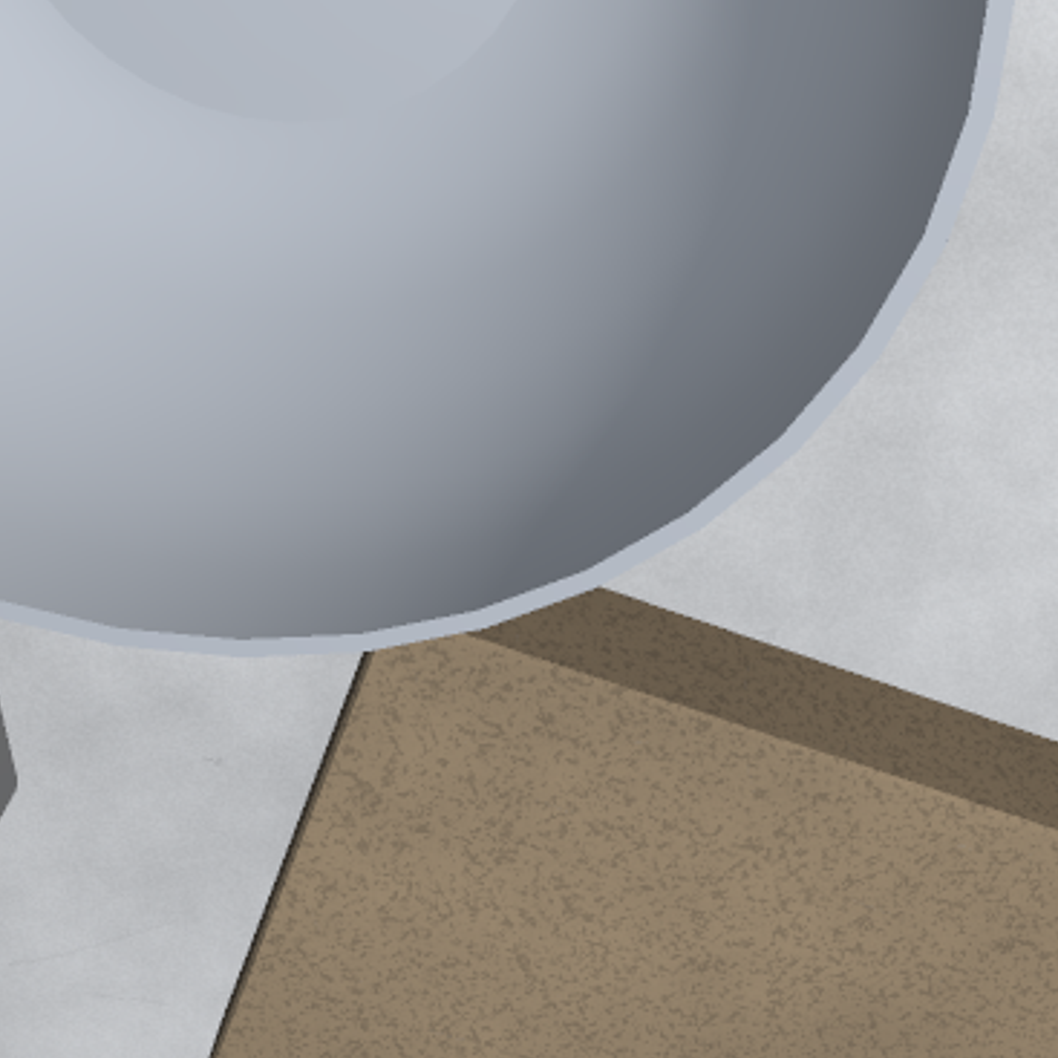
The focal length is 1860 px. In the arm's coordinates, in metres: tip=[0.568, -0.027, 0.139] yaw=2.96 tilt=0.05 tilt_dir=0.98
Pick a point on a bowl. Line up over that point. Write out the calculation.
Bowl: at (324, 64)
Spot straight below the gripper: (694, 178)
Offset right in the picture ≈ -0.054 m
Offset up in the picture ≈ 0.012 m
Picture right, in the arm's axes = (cos(yaw), sin(yaw)) = (cos(2.96), sin(2.96)) = (-0.984, 0.181)
Picture up, in the arm's axes = (-sin(yaw), cos(yaw)) = (-0.181, -0.984)
Move = offset right × picture right + offset up × picture up = -0.054 × (-0.984, 0.181) + 0.012 × (-0.181, -0.984) = (0.051, -0.022) m
New position = tip + move = (0.568, -0.027) + (0.051, -0.022) = (0.619, -0.049) m
Length of the move = √(0.051² + (-0.022)²) = 0.056 m
Lined up before moving (within 0.02 m)? 0.056 ≥ 0.02, so no
